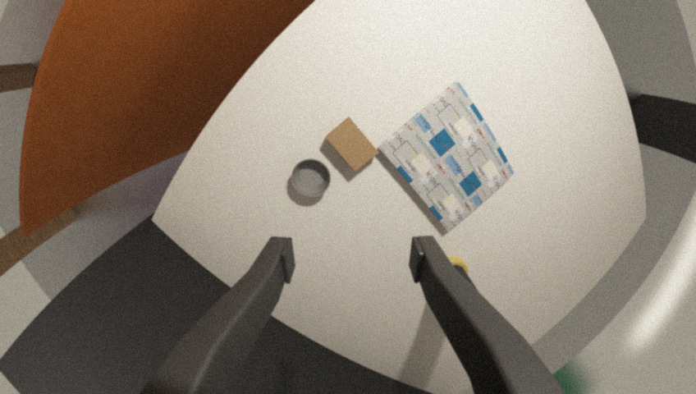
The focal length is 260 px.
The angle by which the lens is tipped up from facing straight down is 21°.
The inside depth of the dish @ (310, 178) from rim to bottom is 2.4 cm.
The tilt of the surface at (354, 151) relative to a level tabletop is 0°.
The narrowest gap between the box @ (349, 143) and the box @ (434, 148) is 0.5 cm.
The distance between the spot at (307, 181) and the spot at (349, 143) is 10.4 cm.
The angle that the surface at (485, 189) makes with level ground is 0°.
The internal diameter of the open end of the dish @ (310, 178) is 6.2 cm.
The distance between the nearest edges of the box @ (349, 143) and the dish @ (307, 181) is 2.9 cm.
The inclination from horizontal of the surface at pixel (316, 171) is 0°.
